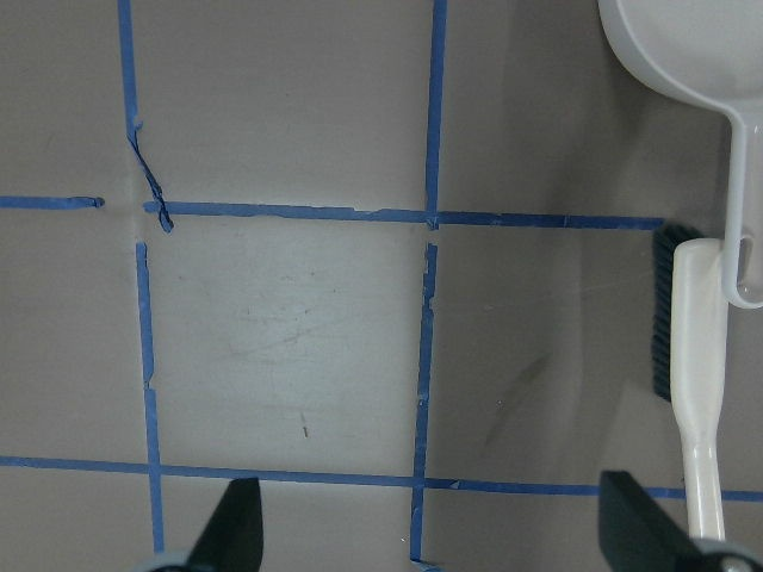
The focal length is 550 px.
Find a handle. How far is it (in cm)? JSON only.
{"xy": [700, 306], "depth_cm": 40.0}
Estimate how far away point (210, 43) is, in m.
0.421
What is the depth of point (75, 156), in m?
0.443
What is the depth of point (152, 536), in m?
0.520
